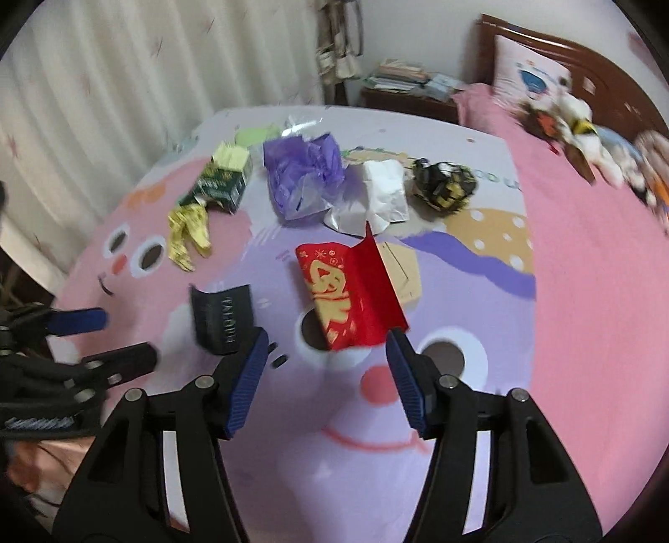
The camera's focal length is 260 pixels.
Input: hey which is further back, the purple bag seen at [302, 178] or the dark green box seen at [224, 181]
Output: the dark green box
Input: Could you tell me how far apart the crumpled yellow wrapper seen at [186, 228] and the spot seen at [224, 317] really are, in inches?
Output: My estimate is 4.6 in.
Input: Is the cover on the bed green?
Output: No, it's pink.
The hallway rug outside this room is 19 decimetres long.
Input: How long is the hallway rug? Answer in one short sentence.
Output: The hallway rug is 19 decimetres long.
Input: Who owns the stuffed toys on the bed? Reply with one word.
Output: Unknown
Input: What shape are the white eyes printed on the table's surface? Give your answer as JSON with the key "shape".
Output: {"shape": "round"}
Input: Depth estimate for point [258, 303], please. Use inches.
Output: Close to 9.1 in.
